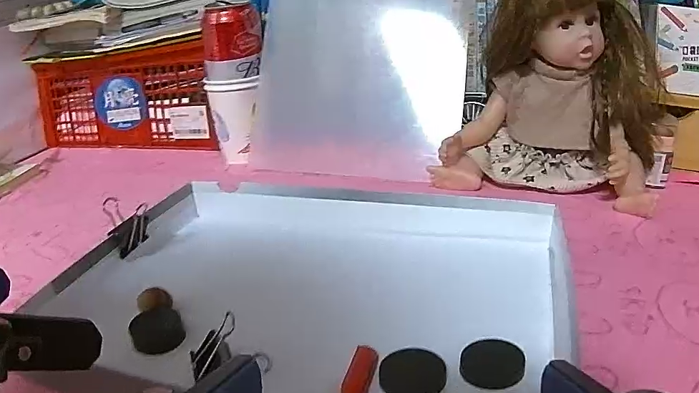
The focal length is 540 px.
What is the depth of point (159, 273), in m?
0.348
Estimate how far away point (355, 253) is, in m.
0.375
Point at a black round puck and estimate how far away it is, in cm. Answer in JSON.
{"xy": [155, 330], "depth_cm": 27.4}
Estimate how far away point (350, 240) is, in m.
0.389
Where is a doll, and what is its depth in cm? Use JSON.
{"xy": [569, 114], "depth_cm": 47.4}
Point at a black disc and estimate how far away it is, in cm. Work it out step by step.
Position in the image: (413, 375)
Edges: (378, 375), (446, 375)
Span in the image = 446 − 378 = 68 px
Real span ≈ 3.3 cm
Distance from the camera = focal length × real span ÷ span in the image = 540 × 3.3 ÷ 68 = 26.2 cm
